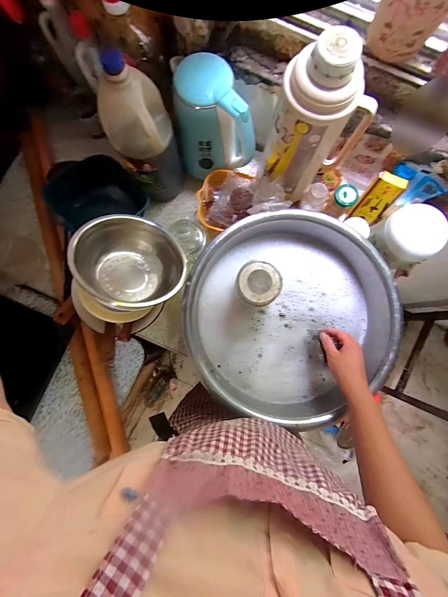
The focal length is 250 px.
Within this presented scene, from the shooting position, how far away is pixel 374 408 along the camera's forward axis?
0.391 metres

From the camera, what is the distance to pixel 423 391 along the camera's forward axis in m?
1.385

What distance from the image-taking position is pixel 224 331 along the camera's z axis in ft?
1.781

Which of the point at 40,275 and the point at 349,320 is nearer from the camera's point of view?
the point at 349,320

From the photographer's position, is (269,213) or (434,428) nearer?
(269,213)

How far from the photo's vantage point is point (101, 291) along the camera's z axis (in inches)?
17.94

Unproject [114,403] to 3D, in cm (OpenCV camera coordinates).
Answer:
(-24.7, 23.8, 57.3)

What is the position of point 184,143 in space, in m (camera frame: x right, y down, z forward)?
(-0.088, -0.344, 0.562)

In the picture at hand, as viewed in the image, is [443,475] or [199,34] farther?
[443,475]

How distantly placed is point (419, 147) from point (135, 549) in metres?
0.717

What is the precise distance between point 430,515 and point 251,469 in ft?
0.803

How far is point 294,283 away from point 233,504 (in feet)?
1.381

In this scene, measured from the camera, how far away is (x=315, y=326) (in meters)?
0.558

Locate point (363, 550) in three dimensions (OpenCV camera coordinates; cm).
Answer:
(11.2, 20.4, 20.5)

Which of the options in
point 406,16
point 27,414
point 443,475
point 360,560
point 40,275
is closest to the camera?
point 360,560

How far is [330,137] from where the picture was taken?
42.9 centimetres

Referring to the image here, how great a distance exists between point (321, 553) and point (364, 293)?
18.72 inches

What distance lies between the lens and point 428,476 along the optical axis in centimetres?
137.0

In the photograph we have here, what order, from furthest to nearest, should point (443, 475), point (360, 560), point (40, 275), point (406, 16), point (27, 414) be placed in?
1. point (443, 475)
2. point (40, 275)
3. point (27, 414)
4. point (406, 16)
5. point (360, 560)

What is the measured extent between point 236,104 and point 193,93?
0.260 ft

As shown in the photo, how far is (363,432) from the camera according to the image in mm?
381

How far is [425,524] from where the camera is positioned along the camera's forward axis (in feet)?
0.993

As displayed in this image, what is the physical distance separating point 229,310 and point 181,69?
0.448 meters
